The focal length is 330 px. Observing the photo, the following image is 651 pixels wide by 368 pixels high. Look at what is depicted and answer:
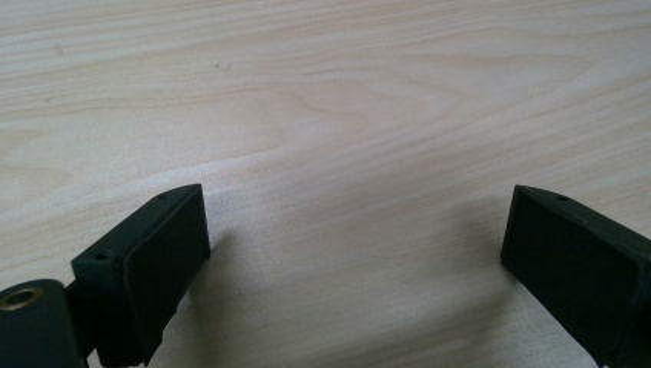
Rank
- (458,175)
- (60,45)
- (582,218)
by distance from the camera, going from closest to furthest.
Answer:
(582,218)
(458,175)
(60,45)

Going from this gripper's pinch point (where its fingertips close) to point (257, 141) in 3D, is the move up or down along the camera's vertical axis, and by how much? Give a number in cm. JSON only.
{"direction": "up", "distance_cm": 2.3}

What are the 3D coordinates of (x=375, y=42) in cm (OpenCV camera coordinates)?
(2.1, -6.1, 14.3)

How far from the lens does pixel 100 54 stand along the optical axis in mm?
138

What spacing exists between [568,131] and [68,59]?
20.0 centimetres

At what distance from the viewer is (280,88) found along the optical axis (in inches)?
5.15

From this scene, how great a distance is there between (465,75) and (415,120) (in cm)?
3.2

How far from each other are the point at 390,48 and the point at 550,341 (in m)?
0.12

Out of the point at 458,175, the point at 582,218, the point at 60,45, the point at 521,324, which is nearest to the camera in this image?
the point at 582,218

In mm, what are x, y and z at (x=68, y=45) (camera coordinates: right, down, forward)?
(-109, -59, 141)

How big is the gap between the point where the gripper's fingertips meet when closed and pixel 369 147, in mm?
22

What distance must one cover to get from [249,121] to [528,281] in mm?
101

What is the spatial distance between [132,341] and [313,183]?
0.07 meters

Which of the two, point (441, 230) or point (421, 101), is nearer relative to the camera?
point (441, 230)

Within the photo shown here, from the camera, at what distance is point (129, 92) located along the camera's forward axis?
12.9 centimetres

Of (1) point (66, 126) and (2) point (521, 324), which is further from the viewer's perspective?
(1) point (66, 126)

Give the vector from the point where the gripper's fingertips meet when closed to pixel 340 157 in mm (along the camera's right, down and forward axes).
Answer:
(-4, -17, 3)

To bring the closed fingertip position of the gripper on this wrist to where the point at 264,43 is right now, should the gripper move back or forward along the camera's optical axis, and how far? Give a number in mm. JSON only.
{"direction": "forward", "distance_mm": 28}

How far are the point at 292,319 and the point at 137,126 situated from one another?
8.9cm

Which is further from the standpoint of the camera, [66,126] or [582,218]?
[66,126]

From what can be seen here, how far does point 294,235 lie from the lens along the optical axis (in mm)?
105

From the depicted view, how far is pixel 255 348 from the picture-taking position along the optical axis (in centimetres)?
9.1

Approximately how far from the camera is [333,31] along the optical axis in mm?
145

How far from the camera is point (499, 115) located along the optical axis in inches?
4.96

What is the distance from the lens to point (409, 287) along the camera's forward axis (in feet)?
0.32

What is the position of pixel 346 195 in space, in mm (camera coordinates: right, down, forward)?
(7, 4, 111)

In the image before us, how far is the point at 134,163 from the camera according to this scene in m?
0.12
